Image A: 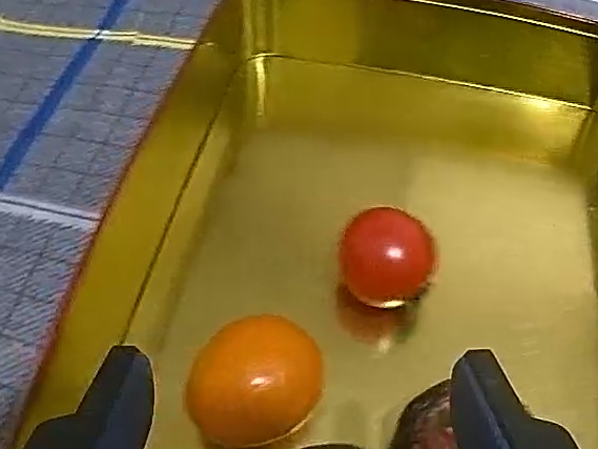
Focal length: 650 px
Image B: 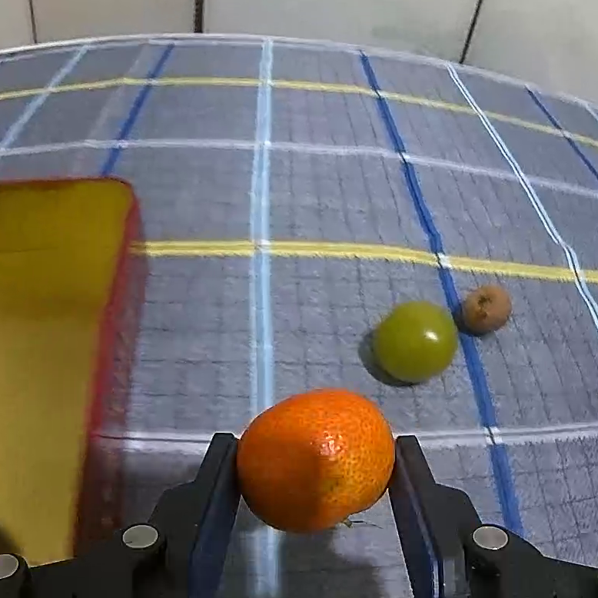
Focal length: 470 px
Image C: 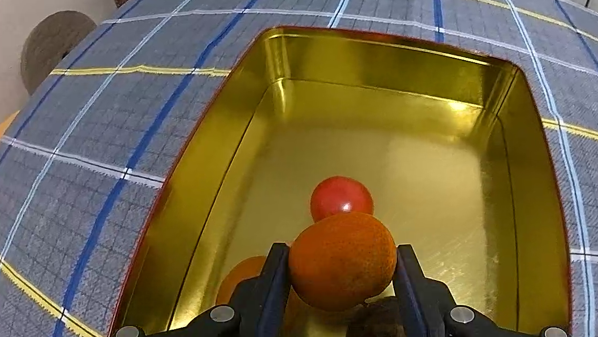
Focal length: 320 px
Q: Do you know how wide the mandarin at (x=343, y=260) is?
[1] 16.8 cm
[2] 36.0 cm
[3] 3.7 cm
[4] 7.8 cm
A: [3]
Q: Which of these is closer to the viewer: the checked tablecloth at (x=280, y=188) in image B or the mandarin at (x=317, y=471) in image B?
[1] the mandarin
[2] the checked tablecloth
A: [1]
